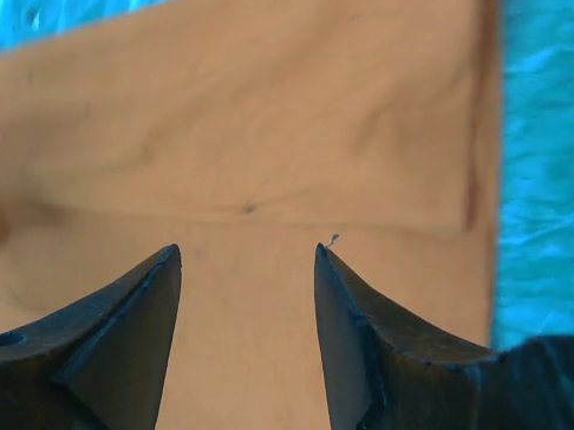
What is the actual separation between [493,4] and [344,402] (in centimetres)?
16.7

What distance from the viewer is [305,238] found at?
247mm

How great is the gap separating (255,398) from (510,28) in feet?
0.77

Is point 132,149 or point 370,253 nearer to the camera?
point 370,253

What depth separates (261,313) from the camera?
0.27 metres

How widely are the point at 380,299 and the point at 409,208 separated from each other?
0.12 metres

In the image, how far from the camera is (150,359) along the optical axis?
0.362ft

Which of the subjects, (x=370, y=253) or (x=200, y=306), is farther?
(x=200, y=306)

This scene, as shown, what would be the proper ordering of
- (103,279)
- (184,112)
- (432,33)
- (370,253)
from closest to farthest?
(432,33) → (370,253) → (184,112) → (103,279)

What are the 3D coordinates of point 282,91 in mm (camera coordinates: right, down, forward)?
(-2, -61, 230)

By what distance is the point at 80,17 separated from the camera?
0.29 m

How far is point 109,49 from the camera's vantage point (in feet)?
0.91

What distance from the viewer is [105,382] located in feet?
0.27

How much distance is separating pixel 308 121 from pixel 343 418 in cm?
15.7

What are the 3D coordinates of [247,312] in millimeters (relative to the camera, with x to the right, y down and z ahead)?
(-23, 57, 274)

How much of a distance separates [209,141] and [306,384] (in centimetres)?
14.7

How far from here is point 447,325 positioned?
22.3 cm

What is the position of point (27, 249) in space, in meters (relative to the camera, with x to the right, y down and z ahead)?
(-0.207, 0.028, 0.358)

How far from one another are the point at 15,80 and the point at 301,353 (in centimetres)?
27.7

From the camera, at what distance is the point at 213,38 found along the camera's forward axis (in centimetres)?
24.3

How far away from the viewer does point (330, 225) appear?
0.24m

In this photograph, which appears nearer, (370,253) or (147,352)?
(147,352)

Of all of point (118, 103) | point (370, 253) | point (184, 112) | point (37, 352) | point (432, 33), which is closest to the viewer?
point (37, 352)
